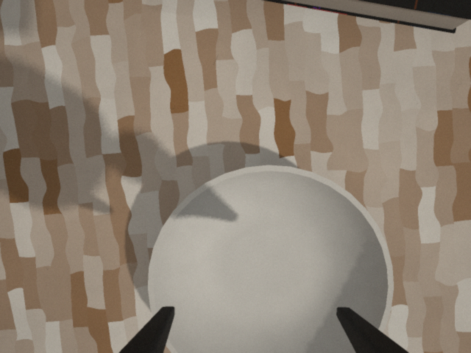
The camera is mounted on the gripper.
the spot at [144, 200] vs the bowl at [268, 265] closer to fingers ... the bowl
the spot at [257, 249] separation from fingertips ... 6.6 centimeters
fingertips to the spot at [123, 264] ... 10.9 centimeters
